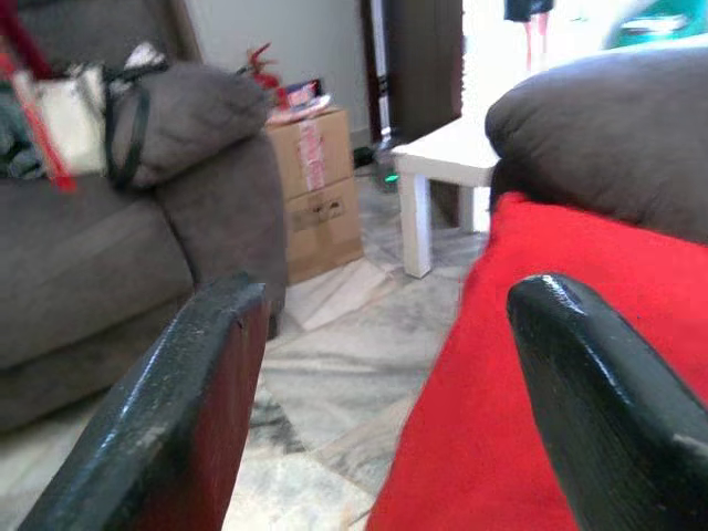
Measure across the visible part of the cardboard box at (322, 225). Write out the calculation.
Actual size ≈ 22.0 cm
Edge pixels: (319, 191), (326, 270)
Size in pixels = √((326 - 319)² + (270 - 191)²) = 79 px
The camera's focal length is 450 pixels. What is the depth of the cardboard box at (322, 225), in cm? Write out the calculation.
Depth = focal length × actual size / size in pixels = 450 × 22.0 / 79 = 125.3 cm
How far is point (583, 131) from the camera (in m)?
0.441
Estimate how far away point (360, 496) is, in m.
0.707
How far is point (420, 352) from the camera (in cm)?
94.0
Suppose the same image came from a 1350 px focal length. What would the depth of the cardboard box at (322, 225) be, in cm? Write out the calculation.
Depth = focal length × actual size / size in pixels = 1350 × 22.0 / 79 = 375.9 cm
